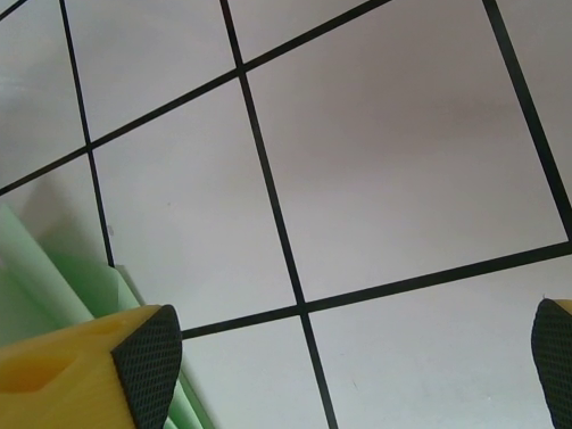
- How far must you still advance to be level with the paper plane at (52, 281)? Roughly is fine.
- about 113 millimetres
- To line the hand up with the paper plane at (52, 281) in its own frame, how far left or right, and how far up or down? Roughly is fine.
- 157 millimetres left; 89 millimetres down
